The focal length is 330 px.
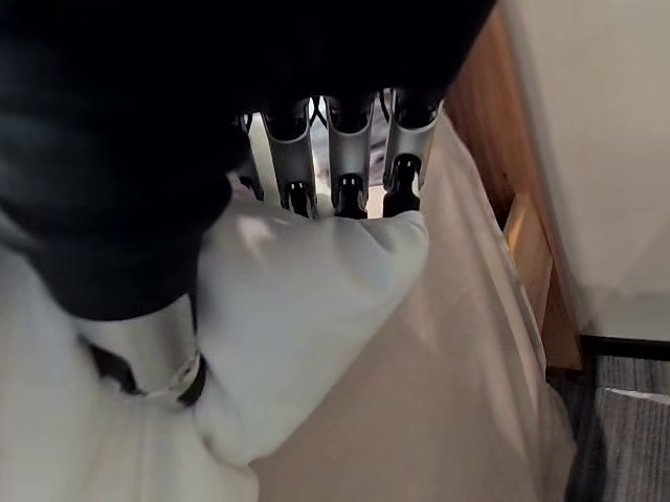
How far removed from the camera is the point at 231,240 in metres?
0.080

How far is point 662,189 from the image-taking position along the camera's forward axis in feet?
1.592

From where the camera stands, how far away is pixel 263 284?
82mm

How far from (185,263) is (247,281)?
1.6 cm

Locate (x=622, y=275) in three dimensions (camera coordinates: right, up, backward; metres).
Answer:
(0.561, -0.016, -0.611)

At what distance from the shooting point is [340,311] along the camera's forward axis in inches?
3.50

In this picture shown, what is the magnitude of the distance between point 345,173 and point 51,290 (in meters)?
0.107

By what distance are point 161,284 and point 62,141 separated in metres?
0.031

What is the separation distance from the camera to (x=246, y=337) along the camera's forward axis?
84 mm

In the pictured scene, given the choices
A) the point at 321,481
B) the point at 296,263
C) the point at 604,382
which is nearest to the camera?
the point at 296,263

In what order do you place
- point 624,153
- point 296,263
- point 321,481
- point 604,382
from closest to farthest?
point 296,263
point 321,481
point 624,153
point 604,382

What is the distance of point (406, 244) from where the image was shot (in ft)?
0.322

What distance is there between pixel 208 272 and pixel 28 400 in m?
0.047

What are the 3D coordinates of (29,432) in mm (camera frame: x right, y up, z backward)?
(-63, -36, -72)

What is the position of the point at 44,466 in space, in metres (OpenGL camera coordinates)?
(-0.060, -0.044, -0.072)

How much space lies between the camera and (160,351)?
7.6cm

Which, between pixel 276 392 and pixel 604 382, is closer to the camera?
pixel 276 392

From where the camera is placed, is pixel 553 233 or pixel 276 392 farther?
pixel 553 233

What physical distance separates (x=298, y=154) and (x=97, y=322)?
9.1 centimetres

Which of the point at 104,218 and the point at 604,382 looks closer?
the point at 104,218

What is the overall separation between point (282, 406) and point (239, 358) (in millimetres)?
19

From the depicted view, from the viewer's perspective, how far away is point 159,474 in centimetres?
8.5

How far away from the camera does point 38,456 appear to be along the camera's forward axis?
0.072m
